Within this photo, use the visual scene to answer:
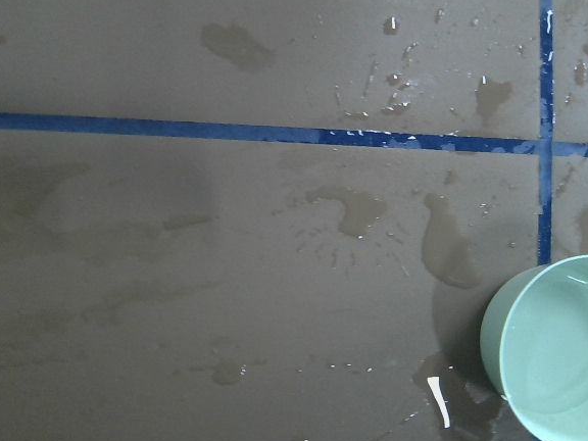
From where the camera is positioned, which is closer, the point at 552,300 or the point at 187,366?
the point at 187,366

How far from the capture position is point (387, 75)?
31.4cm

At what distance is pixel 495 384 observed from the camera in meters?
0.30

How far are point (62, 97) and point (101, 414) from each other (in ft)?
0.63

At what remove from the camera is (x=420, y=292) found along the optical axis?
314 millimetres

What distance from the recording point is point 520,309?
1.034 ft

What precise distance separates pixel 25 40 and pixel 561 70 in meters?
0.35

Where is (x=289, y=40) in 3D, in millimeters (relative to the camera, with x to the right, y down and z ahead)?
(-3, -116, 306)

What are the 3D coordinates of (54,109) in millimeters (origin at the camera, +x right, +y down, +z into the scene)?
(-144, -67, 288)

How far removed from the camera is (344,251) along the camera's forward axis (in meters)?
0.31

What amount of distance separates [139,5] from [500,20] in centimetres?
24.0

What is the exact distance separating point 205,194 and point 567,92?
0.26 meters

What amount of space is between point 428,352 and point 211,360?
141 millimetres

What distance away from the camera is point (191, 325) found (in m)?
0.30

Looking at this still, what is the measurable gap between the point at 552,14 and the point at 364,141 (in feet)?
0.54

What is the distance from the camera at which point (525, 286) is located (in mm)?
275

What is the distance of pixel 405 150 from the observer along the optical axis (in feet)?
1.03

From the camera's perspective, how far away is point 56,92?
0.29 m

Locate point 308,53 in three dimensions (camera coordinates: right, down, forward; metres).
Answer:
(0.010, -0.108, 0.307)

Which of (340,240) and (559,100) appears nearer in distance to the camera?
(340,240)

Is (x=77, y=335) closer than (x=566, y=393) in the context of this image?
Yes
